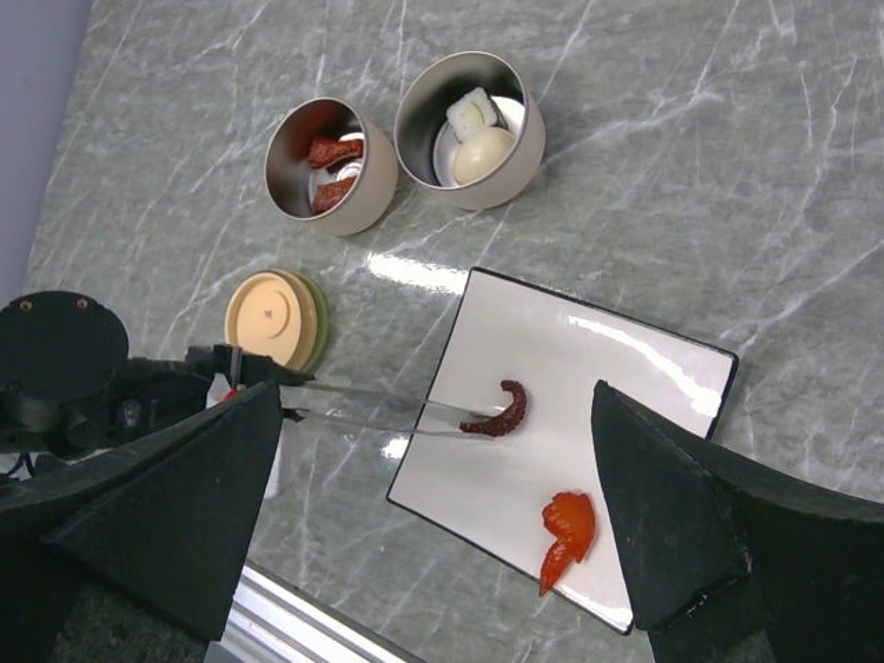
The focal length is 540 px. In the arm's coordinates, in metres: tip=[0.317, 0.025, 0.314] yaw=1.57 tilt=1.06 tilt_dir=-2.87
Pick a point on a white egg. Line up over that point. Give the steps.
White egg: at (479, 152)
Spot straight below the gripper: (616, 398)
Offset right in the picture ≈ -0.094 m
Offset up in the picture ≈ 0.199 m
Picture right, in the arm's axes = (cos(yaw), sin(yaw)) = (cos(1.57), sin(1.57)) = (0.001, 1.000)
Picture up, in the arm's axes = (-sin(yaw), cos(yaw)) = (-1.000, 0.001)
Move = offset right * picture right + offset up * picture up = -0.094 * (0.001, 1.000) + 0.199 * (-1.000, 0.001) = (-0.199, -0.094) m
Goal = tip + move = (0.317, 0.025) + (-0.199, -0.094) = (0.118, -0.069) m
Distance to move = sqrt((-0.199)^2 + (-0.094)^2) = 0.220 m
Lined up before moving (within 0.02 m)? 0.220 >= 0.02, so no
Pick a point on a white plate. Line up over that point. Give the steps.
White plate: at (486, 491)
Spot straight below the gripper: (616, 398)
Offset right in the picture ≈ -0.101 m
Offset up in the picture ≈ -0.075 m
Picture right, in the arm's axes = (cos(yaw), sin(yaw)) = (cos(1.57), sin(1.57)) = (0.001, 1.000)
Picture up, in the arm's axes = (-sin(yaw), cos(yaw)) = (-1.000, 0.001)
Move = offset right * picture right + offset up * picture up = -0.101 * (0.001, 1.000) + (-0.075) * (-1.000, 0.001) = (0.075, -0.101) m
Goal = tip + move = (0.317, 0.025) + (0.075, -0.101) = (0.392, -0.076) m
Distance to move = sqrt(0.075^2 + (-0.101)^2) = 0.126 m
Lined up before moving (within 0.02 m)? 0.126 >= 0.02, so no
